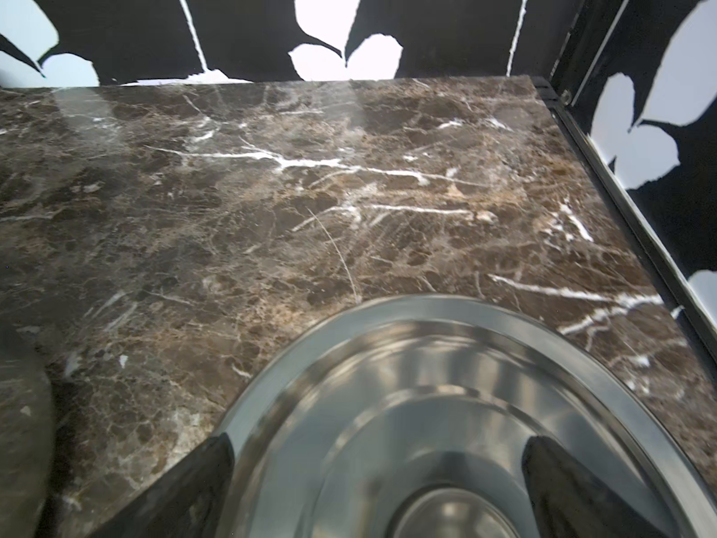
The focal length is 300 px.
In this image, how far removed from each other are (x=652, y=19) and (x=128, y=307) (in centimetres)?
52.0

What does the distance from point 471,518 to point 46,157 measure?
44.6 centimetres

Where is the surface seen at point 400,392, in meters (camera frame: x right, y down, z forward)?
(0.025, 0.068, 0.174)

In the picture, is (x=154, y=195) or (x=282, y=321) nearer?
(x=282, y=321)

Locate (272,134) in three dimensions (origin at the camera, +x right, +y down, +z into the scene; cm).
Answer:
(-8.6, -12.7, 31.5)

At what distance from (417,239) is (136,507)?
20.5cm

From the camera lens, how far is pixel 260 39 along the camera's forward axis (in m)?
0.375

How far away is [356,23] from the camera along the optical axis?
0.359m

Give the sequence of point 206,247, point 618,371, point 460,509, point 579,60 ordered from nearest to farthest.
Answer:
point 460,509
point 618,371
point 206,247
point 579,60

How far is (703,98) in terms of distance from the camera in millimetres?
242

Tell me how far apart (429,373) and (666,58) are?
36.0 centimetres

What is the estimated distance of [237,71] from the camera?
1.328 ft

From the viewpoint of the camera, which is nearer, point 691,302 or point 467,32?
point 691,302

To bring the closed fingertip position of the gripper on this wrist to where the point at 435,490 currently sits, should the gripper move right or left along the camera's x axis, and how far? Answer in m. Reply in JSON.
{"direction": "right", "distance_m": 0.033}

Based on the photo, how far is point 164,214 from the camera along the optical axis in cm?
26.1

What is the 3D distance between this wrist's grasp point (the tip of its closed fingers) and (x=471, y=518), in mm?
91

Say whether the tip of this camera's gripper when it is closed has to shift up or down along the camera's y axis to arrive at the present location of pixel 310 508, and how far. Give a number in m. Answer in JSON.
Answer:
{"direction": "down", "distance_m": 0.057}

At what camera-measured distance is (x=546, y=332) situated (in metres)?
0.186

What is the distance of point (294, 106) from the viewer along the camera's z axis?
1.122ft

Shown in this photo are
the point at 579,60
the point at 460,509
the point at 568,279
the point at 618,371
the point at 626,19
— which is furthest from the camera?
the point at 579,60

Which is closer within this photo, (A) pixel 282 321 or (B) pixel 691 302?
(A) pixel 282 321

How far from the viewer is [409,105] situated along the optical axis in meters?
0.336

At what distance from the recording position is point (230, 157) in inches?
11.75

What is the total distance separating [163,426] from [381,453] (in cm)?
12.2

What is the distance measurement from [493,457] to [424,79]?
1.219 feet

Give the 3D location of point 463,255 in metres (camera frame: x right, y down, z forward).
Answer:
(0.080, -0.009, 0.224)

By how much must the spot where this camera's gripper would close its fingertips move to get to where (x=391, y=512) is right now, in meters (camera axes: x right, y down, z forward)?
(0.011, 0.058, 0.051)
